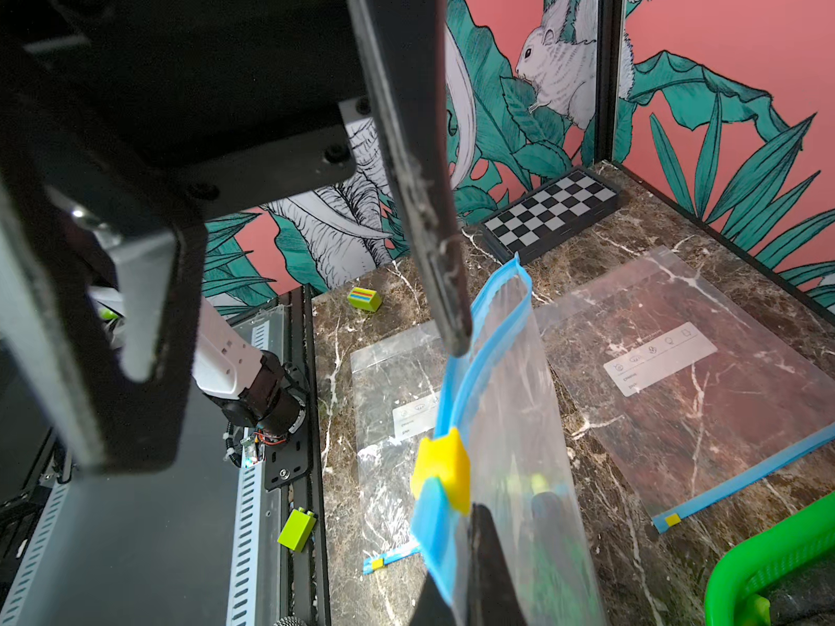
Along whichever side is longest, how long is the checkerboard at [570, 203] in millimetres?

248 mm

